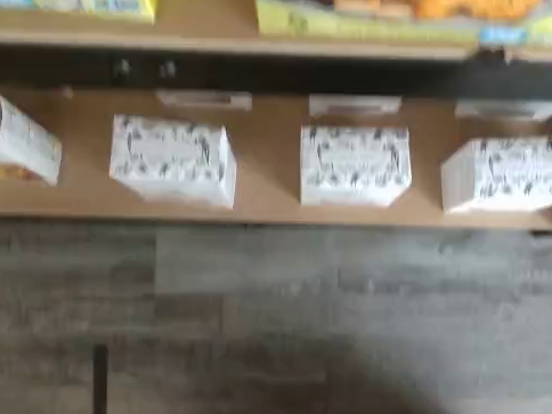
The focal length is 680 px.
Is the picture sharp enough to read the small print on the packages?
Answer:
No, the picture is blurry and the small print can't be read.
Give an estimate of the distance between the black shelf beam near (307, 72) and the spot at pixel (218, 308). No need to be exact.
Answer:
around 71 cm
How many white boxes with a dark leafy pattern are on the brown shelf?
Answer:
There are three white boxes with a dark leafy pattern.
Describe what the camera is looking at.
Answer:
The camera looks down at a brown shelf holding white boxes with dark patterns, with a black beam and part of a higher shelf above it. Colorful yellow and orange packaging shows at the top edge. Below the shelf is a grey floor that looks like wood planks.
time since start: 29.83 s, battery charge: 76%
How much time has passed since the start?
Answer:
29.83 s have passed since the start.
